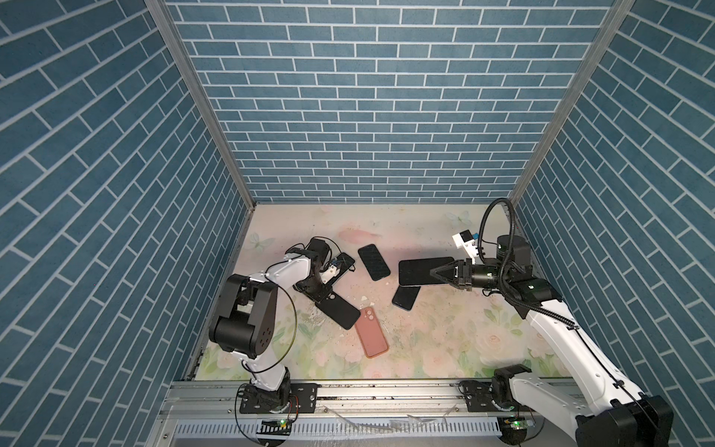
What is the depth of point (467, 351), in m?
0.84
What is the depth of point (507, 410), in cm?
72.6
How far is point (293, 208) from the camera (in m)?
1.24
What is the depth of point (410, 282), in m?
0.71
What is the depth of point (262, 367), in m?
0.56
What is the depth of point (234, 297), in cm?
48.9
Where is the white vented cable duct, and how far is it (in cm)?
(470, 427), 71.4 cm
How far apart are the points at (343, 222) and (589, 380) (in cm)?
90.3
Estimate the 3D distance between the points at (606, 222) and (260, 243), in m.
1.16
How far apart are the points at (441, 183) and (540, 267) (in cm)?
51.5
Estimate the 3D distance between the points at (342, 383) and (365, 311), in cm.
21.9
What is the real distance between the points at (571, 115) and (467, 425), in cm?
101.0
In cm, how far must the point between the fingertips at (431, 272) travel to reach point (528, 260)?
22.3
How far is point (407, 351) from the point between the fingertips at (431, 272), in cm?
29.5
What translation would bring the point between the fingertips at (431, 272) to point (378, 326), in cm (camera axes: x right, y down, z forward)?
-13.1, 20.3, 17.7
